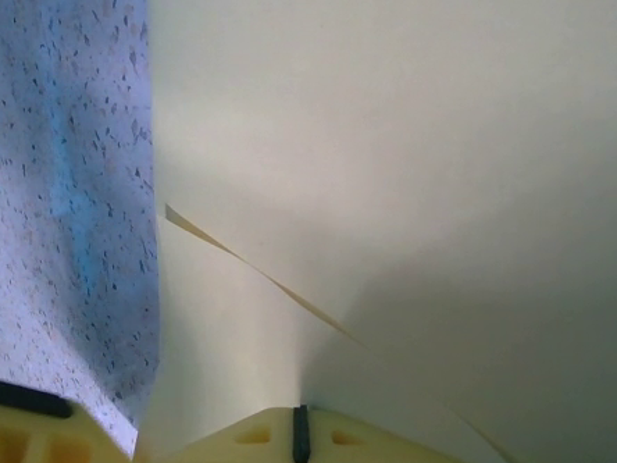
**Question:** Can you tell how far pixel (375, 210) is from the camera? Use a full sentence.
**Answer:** Pixel (375, 210) sits 73 millimetres from the camera.

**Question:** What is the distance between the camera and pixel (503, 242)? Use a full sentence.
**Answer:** From where the picture was taken, pixel (503, 242) is about 61 millimetres away.

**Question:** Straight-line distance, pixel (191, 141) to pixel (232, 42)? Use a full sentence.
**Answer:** Taking depth into account, pixel (191, 141) and pixel (232, 42) are 22 millimetres apart.

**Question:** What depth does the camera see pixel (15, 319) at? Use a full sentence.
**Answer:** Seen from the camera, pixel (15, 319) lies at a depth of 223 millimetres.

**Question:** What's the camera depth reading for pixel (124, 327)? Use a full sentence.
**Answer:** Pixel (124, 327) appears at a camera distance of 143 millimetres.

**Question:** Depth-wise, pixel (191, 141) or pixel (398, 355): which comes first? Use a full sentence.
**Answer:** Of pixel (191, 141) and pixel (398, 355), nearest the camera position is pixel (398, 355).

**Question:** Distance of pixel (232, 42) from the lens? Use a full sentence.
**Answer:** The photo places pixel (232, 42) at a depth of 86 millimetres.

